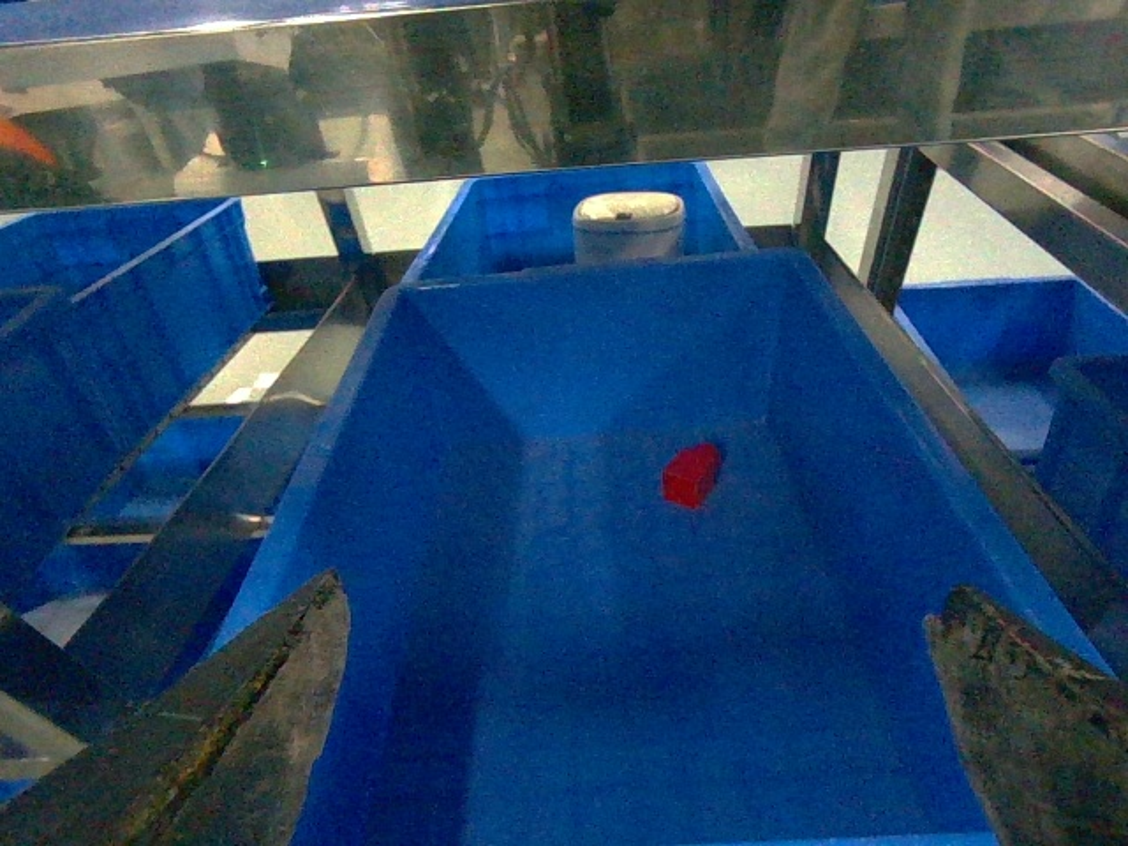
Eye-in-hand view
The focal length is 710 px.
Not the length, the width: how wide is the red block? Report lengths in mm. I'd say 45 mm.
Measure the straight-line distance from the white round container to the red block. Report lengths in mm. Around 358 mm, point to point.
